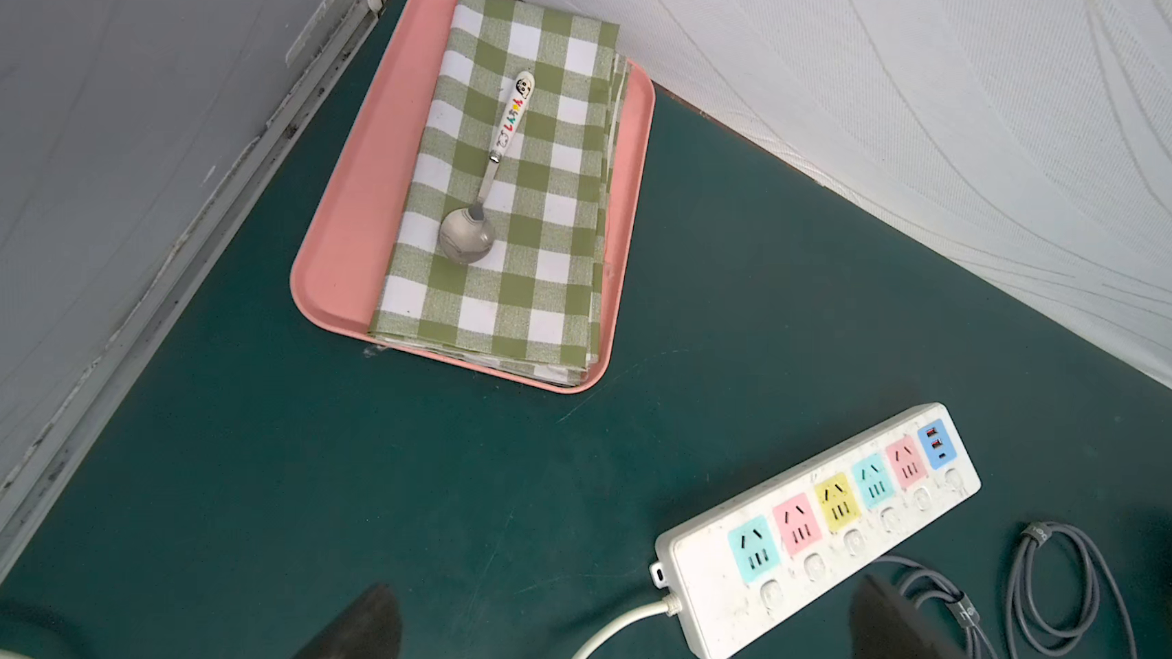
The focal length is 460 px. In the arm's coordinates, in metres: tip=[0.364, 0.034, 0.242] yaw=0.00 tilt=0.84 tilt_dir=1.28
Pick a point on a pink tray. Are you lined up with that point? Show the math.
Pink tray: pixel (337, 278)
Spot straight below the gripper: (500, 552)
Error right in the image ≈ -0.121 m
Error up in the image ≈ 0.165 m
Image right, in the arm's axes = (cos(yaw), sin(yaw)) = (cos(0.00), sin(0.00)) = (1.000, 0.000)
Image up, in the arm's axes = (-sin(yaw), cos(yaw)) = (0.000, 1.000)
Move = error right × image right + error up × image up = -0.121 × (1.000, 0.000) + 0.165 × (0.000, 1.000) = (-0.121, 0.165) m
Target = tip + move = (0.364, 0.034) + (-0.121, 0.165) = (0.243, 0.199) m
Length of the move = √((-0.121)² + 0.165²) = 0.205 m
Lined up (within 0.02 m)? 0.205 ≥ 0.02, so no
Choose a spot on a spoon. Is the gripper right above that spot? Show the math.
Spoon: pixel (465, 227)
Spot straight below the gripper: (500, 552)
Error right in the image ≈ -0.041 m
Error up in the image ≈ 0.205 m
Image right, in the arm's axes = (cos(yaw), sin(yaw)) = (cos(0.00), sin(0.00)) = (1.000, 0.000)
Image up, in the arm's axes = (-sin(yaw), cos(yaw)) = (0.000, 1.000)
Move = error right × image right + error up × image up = -0.041 × (1.000, 0.000) + 0.205 × (0.000, 1.000) = (-0.041, 0.205) m
Target = tip + move = (0.364, 0.034) + (-0.041, 0.205) = (0.323, 0.239) m
Length of the move = √((-0.041)² + 0.205²) = 0.209 m
Lined up (within 0.02 m)? 0.209 ≥ 0.02, so no
